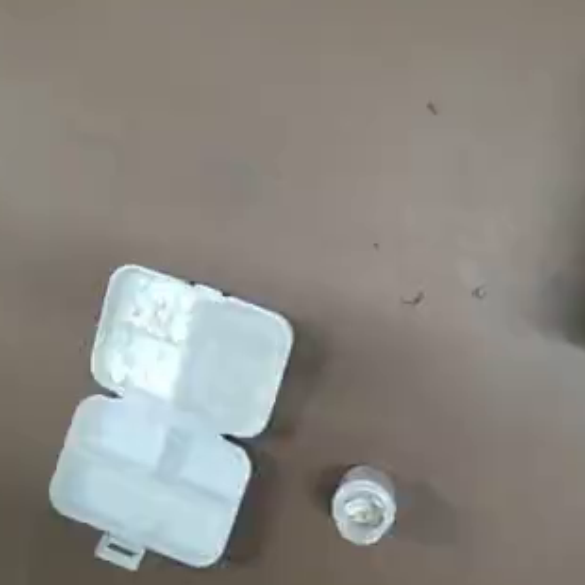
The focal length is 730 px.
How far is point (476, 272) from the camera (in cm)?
40.1
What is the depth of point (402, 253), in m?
0.405
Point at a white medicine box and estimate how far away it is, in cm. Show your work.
Pixel: (187, 357)
Endpoints: (125, 567), (208, 287)
Size in pixels = √((208 - 125)² + (567 - 287)²) = 292 px
True size ≈ 16.5 cm
Depth = focal length × true size / size in pixels = 730 × 16.5 / 292 = 41.2 cm
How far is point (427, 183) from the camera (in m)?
0.398
